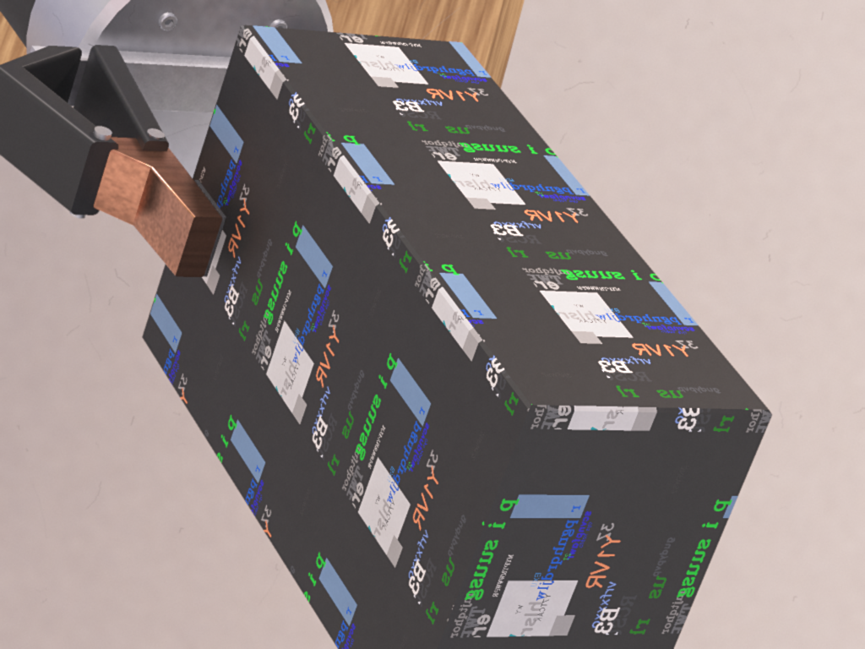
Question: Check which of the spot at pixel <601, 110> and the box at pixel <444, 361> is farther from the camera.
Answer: the spot at pixel <601, 110>

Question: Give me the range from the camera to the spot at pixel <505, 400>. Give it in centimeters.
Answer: 77.9cm

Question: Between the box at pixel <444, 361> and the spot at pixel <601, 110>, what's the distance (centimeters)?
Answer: 137.5cm

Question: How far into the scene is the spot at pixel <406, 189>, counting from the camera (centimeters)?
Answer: 84.1cm

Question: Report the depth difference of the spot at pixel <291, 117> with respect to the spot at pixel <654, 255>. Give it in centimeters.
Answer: -122.5cm

